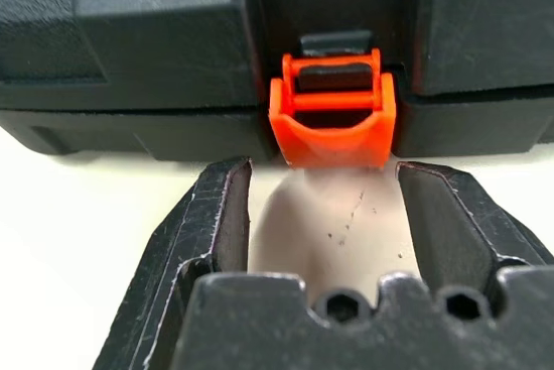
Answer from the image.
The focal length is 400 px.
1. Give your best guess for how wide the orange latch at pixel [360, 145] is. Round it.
3 centimeters
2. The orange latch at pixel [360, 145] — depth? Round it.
9 centimeters
